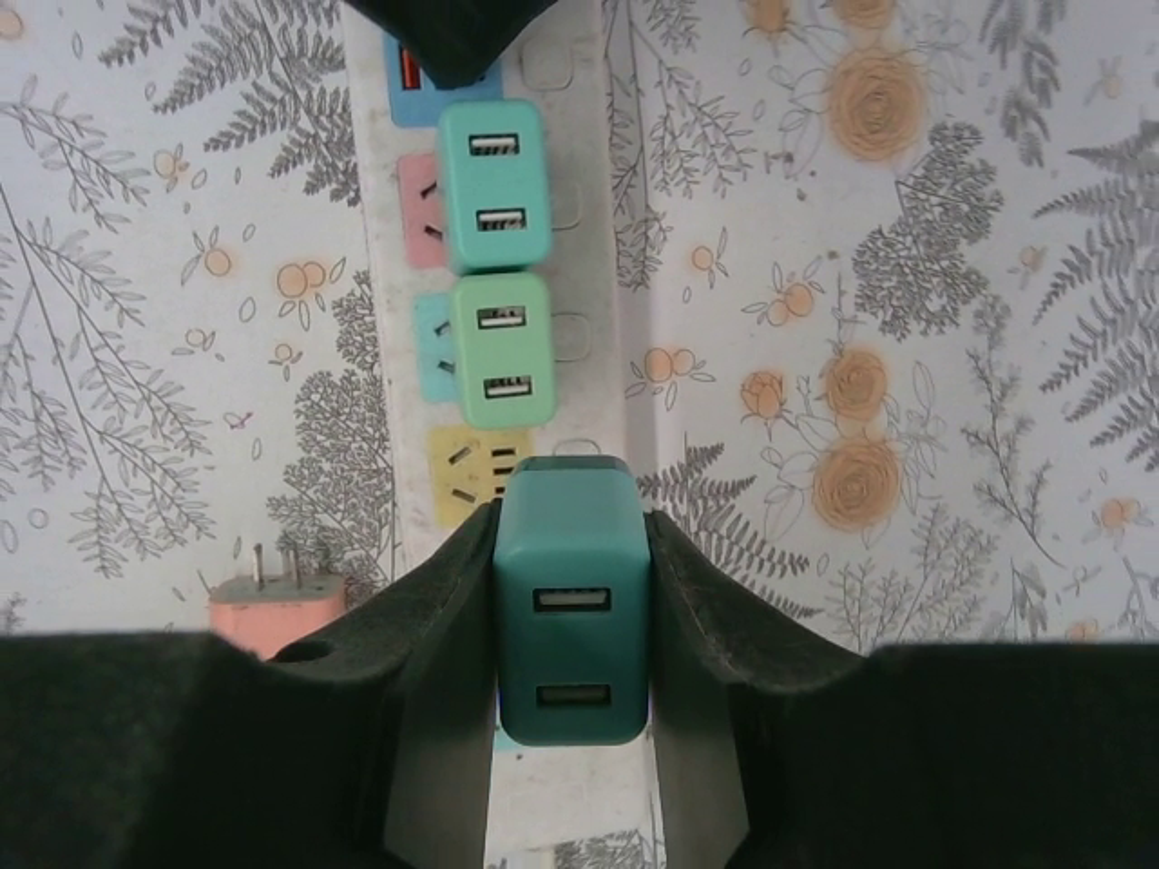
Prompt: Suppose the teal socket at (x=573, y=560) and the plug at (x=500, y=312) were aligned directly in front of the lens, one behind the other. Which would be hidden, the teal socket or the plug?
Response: the plug

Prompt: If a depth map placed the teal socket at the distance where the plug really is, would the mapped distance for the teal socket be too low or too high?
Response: too high

